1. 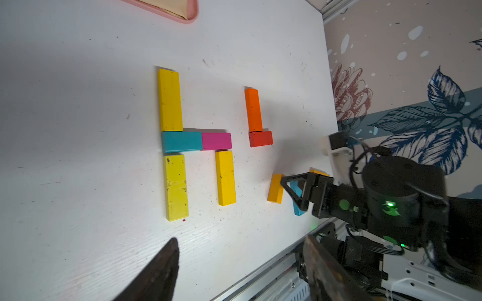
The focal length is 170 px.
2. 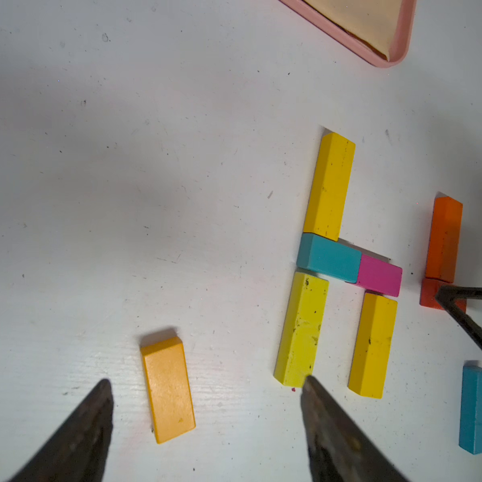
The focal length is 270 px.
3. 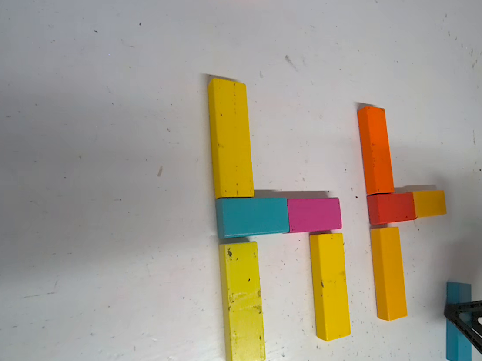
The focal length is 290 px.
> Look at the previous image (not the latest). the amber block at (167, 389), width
roughly 0.028 m
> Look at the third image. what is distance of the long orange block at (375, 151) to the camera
It's about 0.311 m away.
